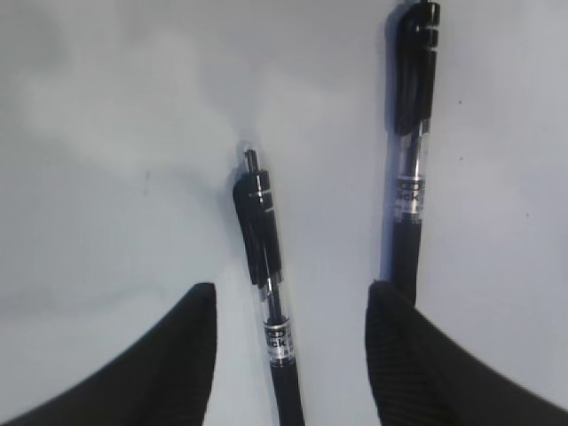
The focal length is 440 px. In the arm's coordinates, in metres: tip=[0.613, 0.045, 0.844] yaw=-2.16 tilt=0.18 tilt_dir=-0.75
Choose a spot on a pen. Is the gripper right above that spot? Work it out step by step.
Pen: pixel (251, 191)
Going straight down, the gripper lands at: (285, 240)
Error right in the picture ≈ -0.014 m
Error up in the picture ≈ 0.023 m
Picture right, in the arm's axes = (cos(yaw), sin(yaw)) = (cos(-2.16), sin(-2.16)) = (-0.556, -0.831)
Picture up, in the arm's axes = (-sin(yaw), cos(yaw)) = (0.831, -0.556)
Move = error right · picture right + error up · picture up = -0.014 · (-0.556, -0.831) + 0.023 · (0.831, -0.556) = (0.027, -0.001) m
Target = tip + move = (0.613, 0.045) + (0.027, -0.001) = (0.640, 0.044) m
Distance to move = √(0.027² + (-0.001)²) = 0.027 m
Lined up (within 0.02 m)? 0.027 ≥ 0.02, so no
